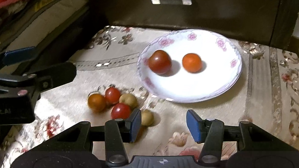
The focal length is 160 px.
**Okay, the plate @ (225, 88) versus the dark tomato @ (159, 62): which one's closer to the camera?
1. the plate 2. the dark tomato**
1. the plate

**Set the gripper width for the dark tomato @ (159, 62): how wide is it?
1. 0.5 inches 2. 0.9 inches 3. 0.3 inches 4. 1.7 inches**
4. 1.7 inches

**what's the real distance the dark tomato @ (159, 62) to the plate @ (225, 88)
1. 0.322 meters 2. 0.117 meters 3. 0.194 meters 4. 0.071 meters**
2. 0.117 meters

